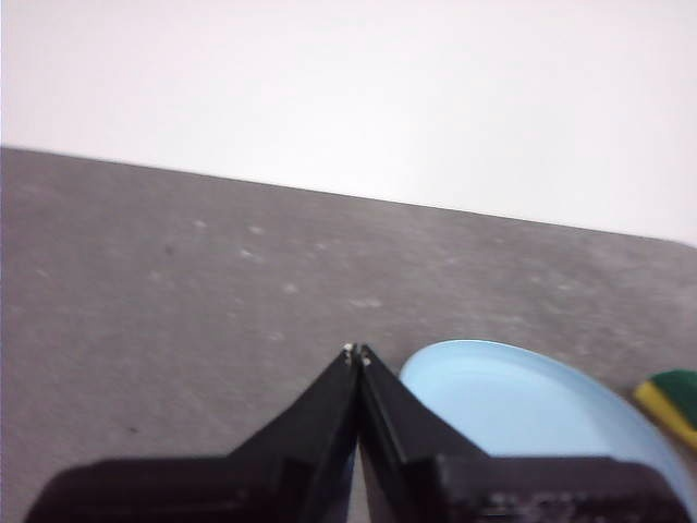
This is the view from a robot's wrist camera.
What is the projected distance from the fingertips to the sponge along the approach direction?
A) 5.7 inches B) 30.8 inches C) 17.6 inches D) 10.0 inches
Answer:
D
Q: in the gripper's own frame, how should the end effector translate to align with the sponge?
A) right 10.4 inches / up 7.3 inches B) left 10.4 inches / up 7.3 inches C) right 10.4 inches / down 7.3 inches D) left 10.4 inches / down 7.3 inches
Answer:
C
